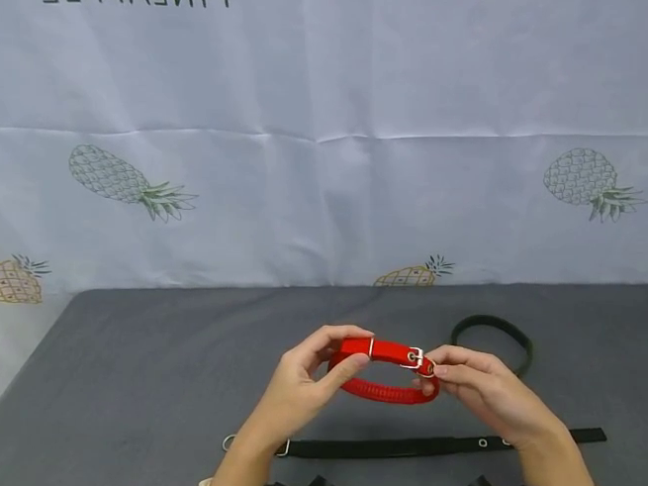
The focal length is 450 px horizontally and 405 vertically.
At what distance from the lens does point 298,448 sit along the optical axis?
1.622 feet

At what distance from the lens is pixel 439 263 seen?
2.230 feet

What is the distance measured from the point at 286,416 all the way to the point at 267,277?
0.382 m

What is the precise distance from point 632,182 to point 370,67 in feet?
1.275

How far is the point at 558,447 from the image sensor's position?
0.344 meters

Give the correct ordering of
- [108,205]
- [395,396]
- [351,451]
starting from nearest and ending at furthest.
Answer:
1. [395,396]
2. [351,451]
3. [108,205]

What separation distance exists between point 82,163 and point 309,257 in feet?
1.046

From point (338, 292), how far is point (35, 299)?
490mm

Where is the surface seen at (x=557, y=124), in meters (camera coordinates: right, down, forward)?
(0.282, -0.159, 0.535)

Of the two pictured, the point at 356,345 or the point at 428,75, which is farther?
the point at 428,75

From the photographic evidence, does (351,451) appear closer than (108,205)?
Yes

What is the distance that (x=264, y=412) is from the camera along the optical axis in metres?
0.368

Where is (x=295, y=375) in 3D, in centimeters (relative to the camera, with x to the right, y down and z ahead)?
(-2.3, 12.3, 37.7)

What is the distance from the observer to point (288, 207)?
2.057 ft

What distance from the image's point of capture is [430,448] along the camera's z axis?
48.5 cm

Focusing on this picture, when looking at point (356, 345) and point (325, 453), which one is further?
point (325, 453)

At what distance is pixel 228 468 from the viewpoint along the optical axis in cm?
35.6

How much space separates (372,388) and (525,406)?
151 millimetres

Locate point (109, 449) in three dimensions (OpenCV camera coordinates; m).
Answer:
(-0.239, 0.258, 0.523)

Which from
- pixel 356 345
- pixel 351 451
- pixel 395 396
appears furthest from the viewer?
pixel 351 451

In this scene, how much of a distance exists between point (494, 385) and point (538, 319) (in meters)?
0.312

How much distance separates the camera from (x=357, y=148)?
56.4cm

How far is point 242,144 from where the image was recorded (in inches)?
22.62
